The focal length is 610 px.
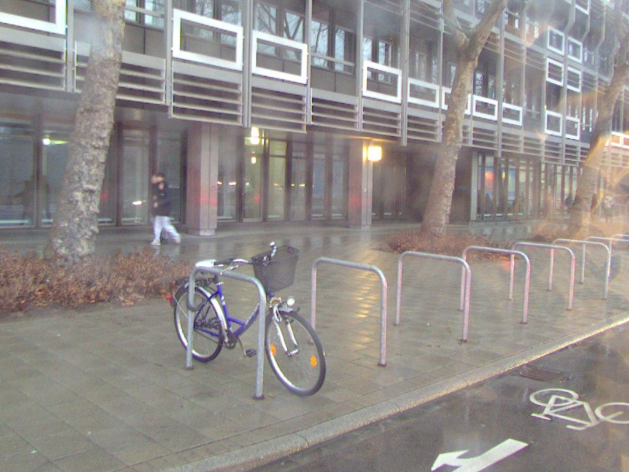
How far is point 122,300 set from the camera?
7488 millimetres

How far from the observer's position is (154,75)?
1350cm

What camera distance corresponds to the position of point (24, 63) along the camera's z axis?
40.0ft

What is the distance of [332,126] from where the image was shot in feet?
65.8

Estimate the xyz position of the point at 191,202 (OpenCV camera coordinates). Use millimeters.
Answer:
(-3487, -899, 16937)

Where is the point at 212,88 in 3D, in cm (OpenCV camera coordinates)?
(-278, -384, 1617)

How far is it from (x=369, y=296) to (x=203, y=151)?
9.20 m

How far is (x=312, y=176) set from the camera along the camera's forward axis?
2419 centimetres

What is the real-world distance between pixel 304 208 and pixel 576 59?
18256 millimetres

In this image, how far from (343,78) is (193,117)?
7436 mm

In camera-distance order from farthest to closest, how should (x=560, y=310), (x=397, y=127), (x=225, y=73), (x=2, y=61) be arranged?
1. (x=397, y=127)
2. (x=225, y=73)
3. (x=2, y=61)
4. (x=560, y=310)

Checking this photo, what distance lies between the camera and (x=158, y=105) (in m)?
14.8

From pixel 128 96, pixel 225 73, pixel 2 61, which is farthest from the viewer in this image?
pixel 225 73

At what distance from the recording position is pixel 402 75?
21.1 m

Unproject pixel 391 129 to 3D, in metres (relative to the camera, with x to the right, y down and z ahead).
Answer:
(2.56, -3.47, 20.88)

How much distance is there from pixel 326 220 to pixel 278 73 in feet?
28.6

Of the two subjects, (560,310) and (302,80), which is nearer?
(560,310)

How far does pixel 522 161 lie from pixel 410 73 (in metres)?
15.4

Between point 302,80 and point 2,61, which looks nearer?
point 2,61

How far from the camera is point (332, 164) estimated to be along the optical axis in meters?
28.2

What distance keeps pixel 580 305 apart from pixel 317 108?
11968 millimetres

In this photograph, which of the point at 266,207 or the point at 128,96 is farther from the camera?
the point at 266,207

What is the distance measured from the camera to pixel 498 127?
88.1 ft
